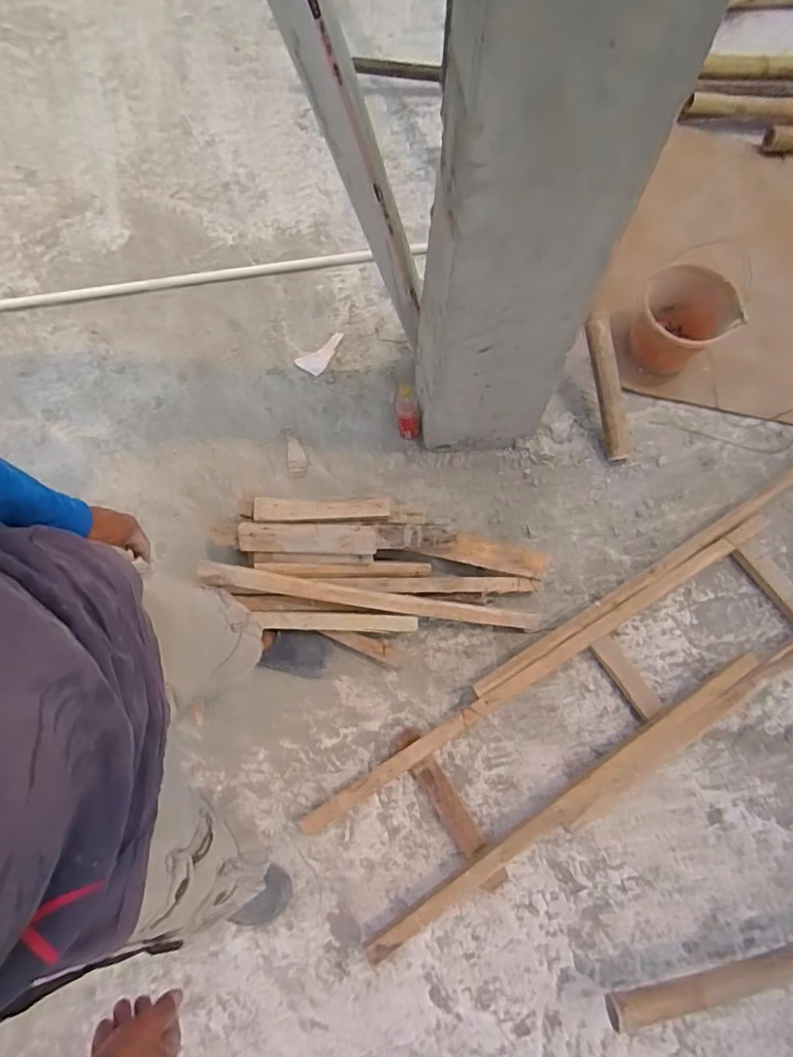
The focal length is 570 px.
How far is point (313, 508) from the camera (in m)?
1.266
